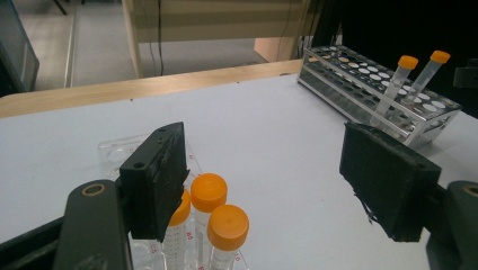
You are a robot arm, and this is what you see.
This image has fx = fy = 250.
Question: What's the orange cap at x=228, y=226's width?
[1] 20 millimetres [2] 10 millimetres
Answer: [1] 20 millimetres

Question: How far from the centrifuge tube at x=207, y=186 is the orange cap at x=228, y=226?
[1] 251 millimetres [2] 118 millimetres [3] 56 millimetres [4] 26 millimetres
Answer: [4] 26 millimetres

